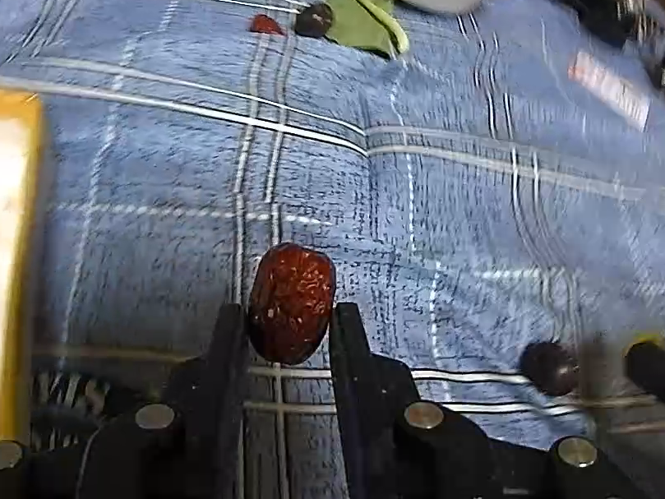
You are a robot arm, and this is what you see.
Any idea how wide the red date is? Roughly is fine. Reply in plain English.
Maybe 0.02 m.
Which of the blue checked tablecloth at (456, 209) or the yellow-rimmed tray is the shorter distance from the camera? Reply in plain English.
The yellow-rimmed tray is closer.
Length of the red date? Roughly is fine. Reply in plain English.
Best guess, 0.03 m.
